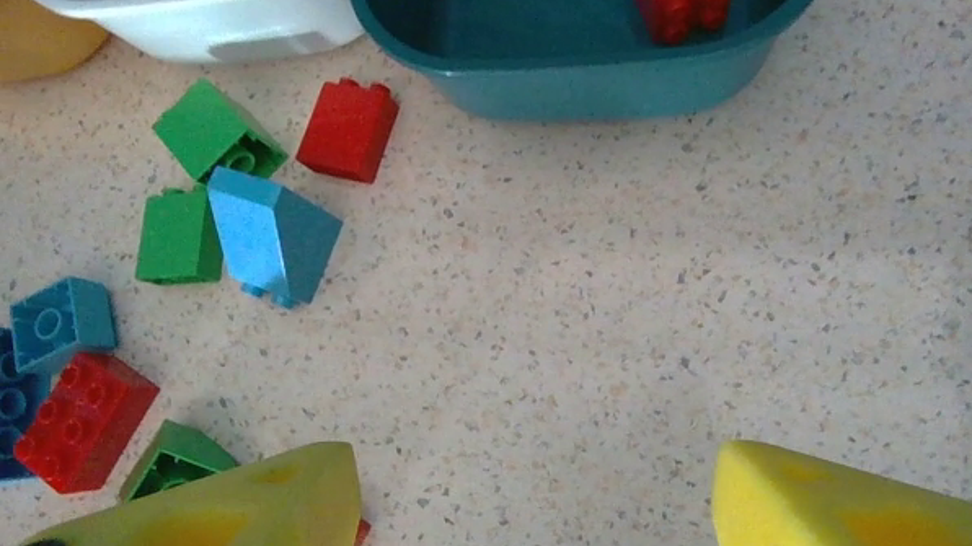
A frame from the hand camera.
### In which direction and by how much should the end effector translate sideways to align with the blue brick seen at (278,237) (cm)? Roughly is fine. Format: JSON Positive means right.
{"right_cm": -9}

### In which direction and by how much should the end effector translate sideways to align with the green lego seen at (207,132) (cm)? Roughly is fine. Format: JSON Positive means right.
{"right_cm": -14}

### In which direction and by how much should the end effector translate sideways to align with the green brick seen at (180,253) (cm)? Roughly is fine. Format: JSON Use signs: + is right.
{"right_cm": -15}

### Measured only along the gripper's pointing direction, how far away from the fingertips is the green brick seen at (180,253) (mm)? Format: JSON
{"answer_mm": 173}

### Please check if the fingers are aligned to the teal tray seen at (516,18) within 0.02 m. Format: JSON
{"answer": false}

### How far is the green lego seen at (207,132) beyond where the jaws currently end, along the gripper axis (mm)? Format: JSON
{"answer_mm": 190}

